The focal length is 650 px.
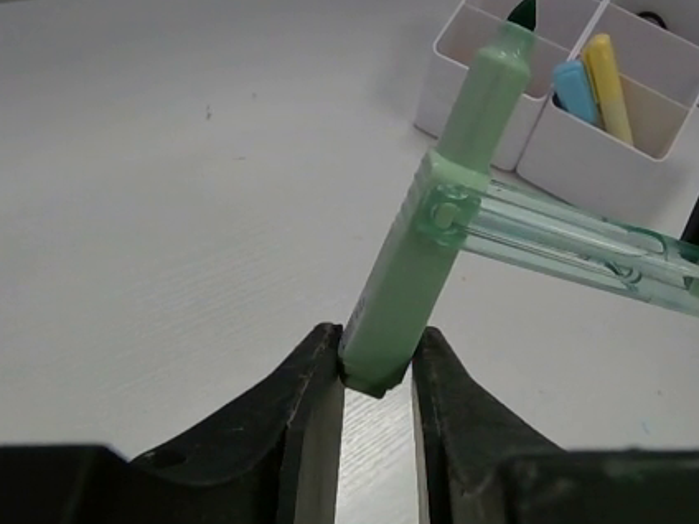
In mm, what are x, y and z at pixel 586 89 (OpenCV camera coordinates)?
(164, -120, 435)

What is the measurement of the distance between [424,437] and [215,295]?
0.31 m

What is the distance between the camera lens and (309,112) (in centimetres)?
50.9

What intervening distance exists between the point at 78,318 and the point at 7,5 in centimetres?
31.9

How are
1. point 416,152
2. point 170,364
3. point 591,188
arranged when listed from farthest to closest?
point 416,152 → point 591,188 → point 170,364

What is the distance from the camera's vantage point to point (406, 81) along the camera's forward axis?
1.849 feet

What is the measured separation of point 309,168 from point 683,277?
1.202 ft

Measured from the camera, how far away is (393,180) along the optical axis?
18.70 inches

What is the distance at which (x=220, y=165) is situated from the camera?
45.4cm

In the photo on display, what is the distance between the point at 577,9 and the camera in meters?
0.49

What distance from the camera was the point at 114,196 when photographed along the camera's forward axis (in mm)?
420

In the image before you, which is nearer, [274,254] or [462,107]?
[462,107]

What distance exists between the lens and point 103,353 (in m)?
0.35

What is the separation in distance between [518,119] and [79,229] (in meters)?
0.30

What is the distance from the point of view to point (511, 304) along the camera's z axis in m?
0.42

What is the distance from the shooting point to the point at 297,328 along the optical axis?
377mm

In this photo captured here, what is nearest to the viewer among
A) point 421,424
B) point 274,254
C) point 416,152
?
point 421,424

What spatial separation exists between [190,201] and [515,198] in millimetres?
340

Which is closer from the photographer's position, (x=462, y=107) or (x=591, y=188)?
(x=462, y=107)

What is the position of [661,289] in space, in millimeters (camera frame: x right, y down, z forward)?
(60, 5, 120)

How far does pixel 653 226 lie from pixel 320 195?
0.867 feet

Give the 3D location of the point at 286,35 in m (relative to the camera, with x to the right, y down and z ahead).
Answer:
(-0.055, -0.200, 0.576)

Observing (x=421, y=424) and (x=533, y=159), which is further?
(x=533, y=159)
